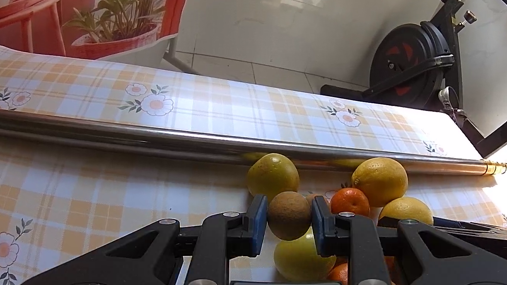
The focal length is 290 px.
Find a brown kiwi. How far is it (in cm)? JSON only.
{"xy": [289, 214], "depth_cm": 13.8}
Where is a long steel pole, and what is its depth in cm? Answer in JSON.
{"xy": [215, 140], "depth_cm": 26.6}
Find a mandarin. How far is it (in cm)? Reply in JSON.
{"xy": [350, 201], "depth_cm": 26.3}
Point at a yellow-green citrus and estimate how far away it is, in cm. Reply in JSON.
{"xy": [299, 256], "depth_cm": 20.0}
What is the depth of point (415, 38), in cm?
116.6
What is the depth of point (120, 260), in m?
0.06
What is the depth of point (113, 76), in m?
0.32
